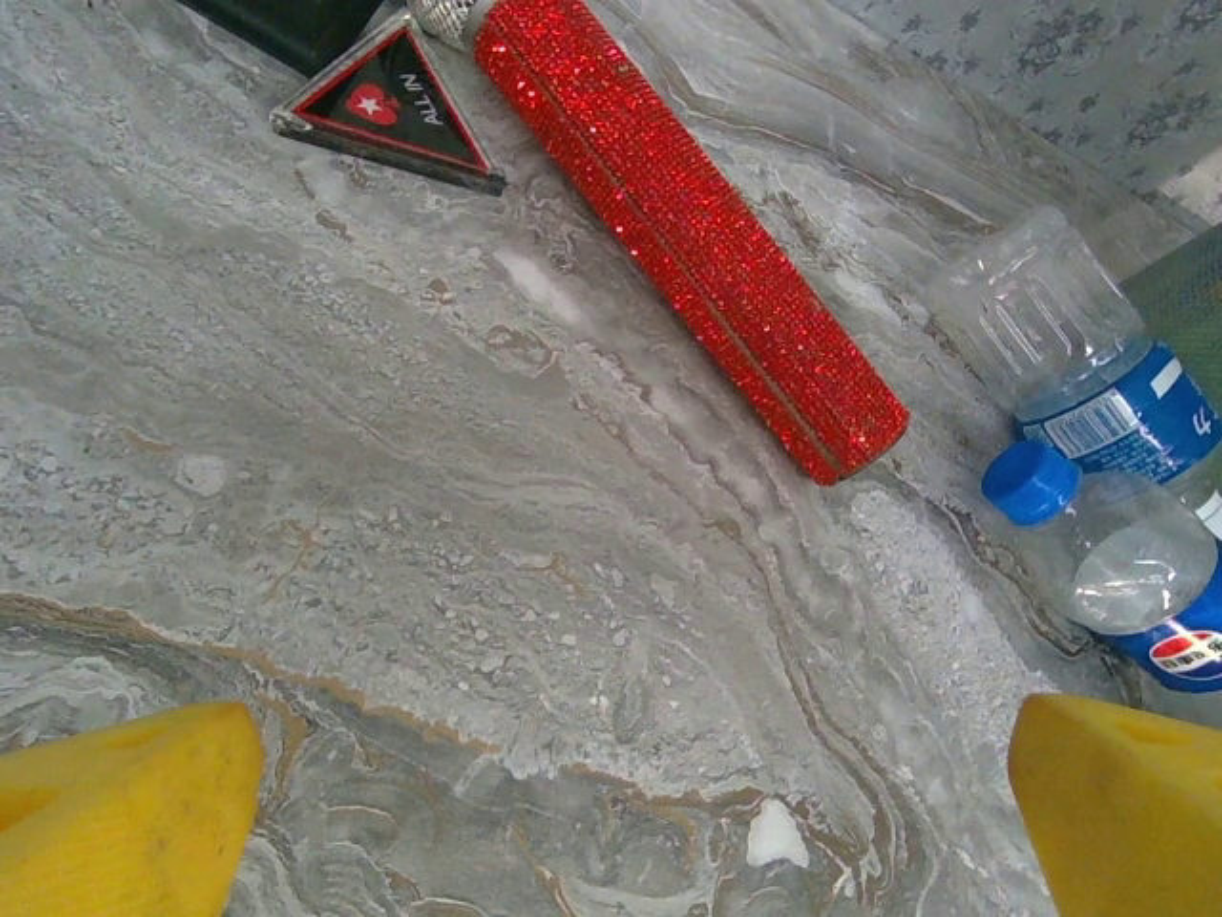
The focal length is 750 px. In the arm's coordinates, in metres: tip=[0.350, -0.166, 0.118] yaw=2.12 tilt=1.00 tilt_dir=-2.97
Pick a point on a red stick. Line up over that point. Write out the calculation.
Red stick: at (688, 211)
Where the gripper would land: (415, 778)
Gap right in the image ≈ 0.055 m
Gap up in the image ≈ 0.162 m
Image right, in the arm's axes = (cos(yaw), sin(yaw)) = (cos(2.12), sin(2.12)) = (-0.522, 0.853)
Image up, in the arm's axes = (-sin(yaw), cos(yaw)) = (-0.853, -0.522)
Move = gap right × image right + gap up × image up = 0.055 × (-0.522, 0.853) + 0.162 × (-0.853, -0.522) = (-0.167, -0.038) m
Target = tip + move = (0.350, -0.166) + (-0.167, -0.038) = (0.183, -0.204) m
Distance to move = √((-0.167)² + (-0.038)²) = 0.171 m
Already lined up (within 0.02 m)? 0.171 ≥ 0.02, so no
